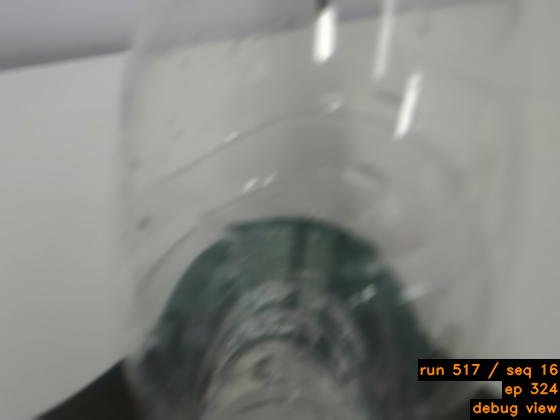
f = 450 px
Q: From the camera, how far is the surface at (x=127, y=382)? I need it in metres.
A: 0.076 m
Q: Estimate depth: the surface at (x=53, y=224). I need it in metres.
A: 0.276 m
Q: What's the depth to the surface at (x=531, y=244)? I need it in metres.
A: 0.218 m
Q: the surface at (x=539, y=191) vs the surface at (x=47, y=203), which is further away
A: The surface at (x=47, y=203)
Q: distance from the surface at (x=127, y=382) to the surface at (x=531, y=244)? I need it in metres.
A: 0.203 m
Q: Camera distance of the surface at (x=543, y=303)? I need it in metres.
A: 0.204 m
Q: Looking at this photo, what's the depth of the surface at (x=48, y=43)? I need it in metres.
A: 0.336 m
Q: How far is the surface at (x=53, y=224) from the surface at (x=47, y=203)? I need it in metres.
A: 0.017 m
